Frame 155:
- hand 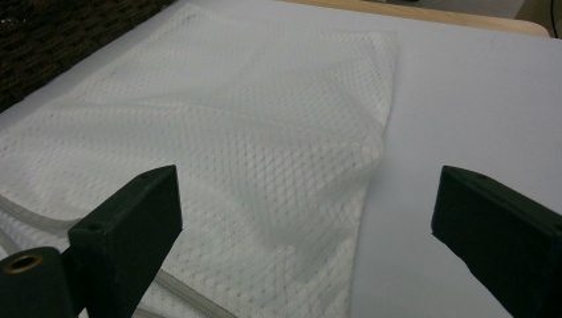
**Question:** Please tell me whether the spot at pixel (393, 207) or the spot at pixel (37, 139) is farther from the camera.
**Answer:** spot at pixel (37, 139)

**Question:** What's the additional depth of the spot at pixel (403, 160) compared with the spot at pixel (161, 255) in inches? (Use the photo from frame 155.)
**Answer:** 4.7

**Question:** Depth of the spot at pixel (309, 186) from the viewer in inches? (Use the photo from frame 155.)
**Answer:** 6.8

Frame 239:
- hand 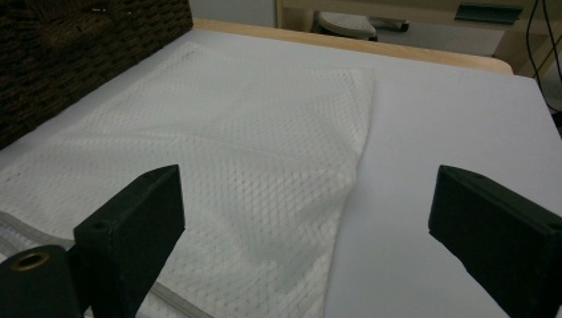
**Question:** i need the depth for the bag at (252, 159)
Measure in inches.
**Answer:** 8.9

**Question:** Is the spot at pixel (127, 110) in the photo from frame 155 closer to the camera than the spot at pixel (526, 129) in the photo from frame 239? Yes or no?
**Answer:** Yes.

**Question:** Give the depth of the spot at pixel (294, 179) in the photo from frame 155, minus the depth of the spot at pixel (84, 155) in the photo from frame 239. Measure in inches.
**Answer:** -3.0

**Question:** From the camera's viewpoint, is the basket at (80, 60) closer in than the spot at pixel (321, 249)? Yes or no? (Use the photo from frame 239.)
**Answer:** No.

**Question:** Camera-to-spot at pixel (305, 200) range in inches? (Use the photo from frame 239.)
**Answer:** 7.7

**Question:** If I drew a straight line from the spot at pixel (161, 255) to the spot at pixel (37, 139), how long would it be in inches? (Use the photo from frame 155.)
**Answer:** 8.4

